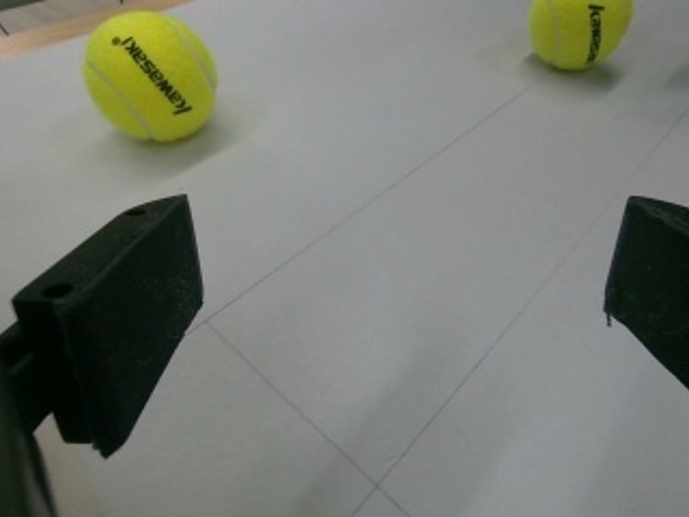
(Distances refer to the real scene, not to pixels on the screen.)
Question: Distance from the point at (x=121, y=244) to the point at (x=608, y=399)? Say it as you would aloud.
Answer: Seventeen centimetres

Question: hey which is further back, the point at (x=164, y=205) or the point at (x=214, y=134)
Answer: The point at (x=214, y=134)

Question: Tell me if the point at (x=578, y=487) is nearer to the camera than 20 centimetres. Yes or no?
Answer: Yes

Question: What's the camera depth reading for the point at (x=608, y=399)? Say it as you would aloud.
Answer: Sixteen centimetres

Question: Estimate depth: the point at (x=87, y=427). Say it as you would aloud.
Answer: Seven centimetres

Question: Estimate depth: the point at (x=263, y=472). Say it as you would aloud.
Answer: Fifteen centimetres

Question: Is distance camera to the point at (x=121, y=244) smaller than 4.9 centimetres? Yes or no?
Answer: No

